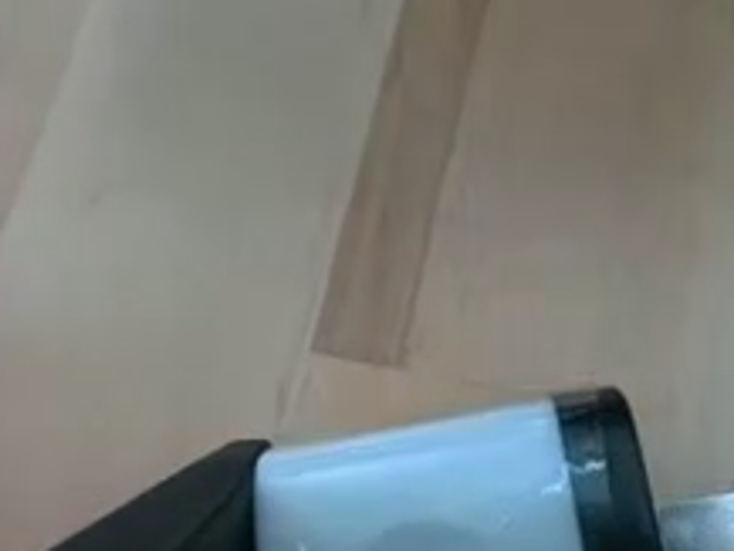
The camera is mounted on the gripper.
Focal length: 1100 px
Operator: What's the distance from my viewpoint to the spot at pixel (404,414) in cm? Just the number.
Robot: 12.9
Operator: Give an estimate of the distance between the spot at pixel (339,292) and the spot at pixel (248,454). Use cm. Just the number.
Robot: 3.8
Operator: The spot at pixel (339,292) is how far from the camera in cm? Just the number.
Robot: 13.6
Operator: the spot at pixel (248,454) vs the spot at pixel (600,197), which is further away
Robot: spot at pixel (600,197)
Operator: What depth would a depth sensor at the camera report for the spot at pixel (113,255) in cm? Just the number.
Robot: 14.2
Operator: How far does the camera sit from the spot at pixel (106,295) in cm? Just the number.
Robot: 14.0
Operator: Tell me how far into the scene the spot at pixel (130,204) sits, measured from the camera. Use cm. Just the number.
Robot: 14.5
